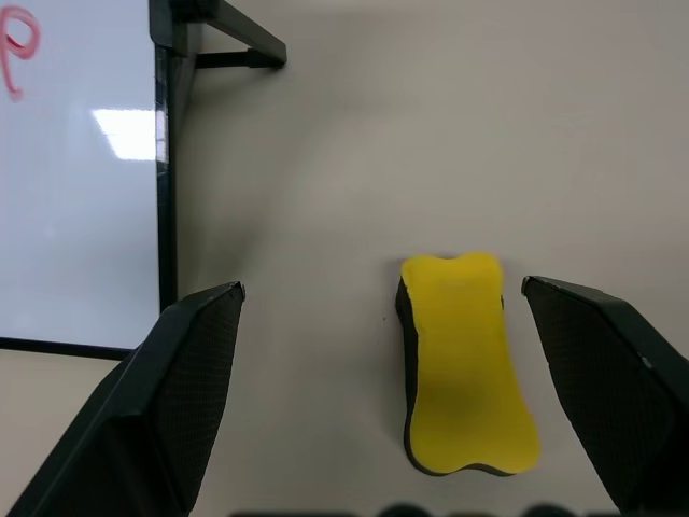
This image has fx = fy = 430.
**Question:** Locate an eraser and estimate the distance from the camera (mm). If it isn't there, say unknown.
**Answer:** column 463, row 361, 143 millimetres

**Question:** How far is the spot at pixel column 438, row 434 from the spot at pixel column 656, row 415?
**Answer:** Around 82 millimetres

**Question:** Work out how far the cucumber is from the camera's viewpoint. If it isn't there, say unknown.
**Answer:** unknown

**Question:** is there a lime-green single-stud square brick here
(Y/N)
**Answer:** N

